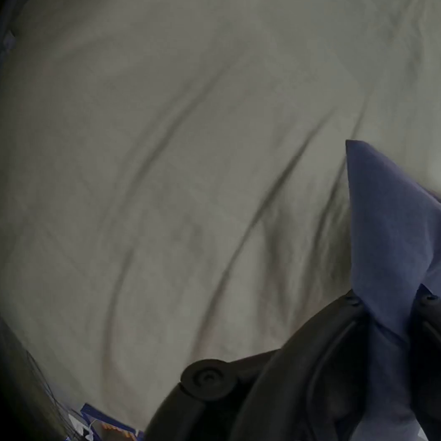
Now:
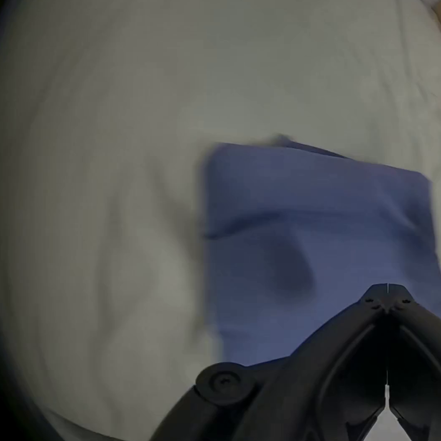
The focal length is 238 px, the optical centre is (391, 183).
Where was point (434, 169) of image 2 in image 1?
out of view
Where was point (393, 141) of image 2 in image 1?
out of view
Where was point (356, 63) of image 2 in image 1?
out of view
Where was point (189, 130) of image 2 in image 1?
out of view
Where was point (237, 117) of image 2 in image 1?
out of view
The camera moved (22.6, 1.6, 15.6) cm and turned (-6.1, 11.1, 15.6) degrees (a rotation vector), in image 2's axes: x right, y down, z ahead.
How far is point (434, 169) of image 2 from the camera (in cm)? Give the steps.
In image 1: out of view, so can't triangulate
Depth ≈ 37.1 cm
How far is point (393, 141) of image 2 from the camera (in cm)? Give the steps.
In image 1: out of view, so can't triangulate
Depth ≈ 32.1 cm
